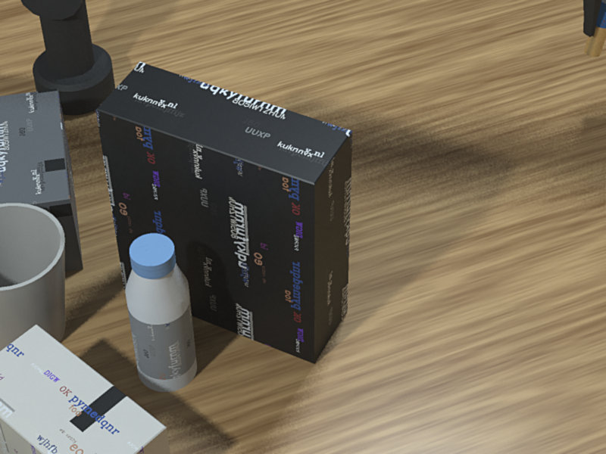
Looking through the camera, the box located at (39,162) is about 1008 mm away.
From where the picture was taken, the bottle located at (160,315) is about 892 mm away.
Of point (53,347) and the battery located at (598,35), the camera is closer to point (53,347).
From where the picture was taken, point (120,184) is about 932 mm away.
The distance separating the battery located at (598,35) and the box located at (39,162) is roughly 471 mm.
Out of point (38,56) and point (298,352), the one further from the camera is point (38,56).
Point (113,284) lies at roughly 1027 mm from the camera.
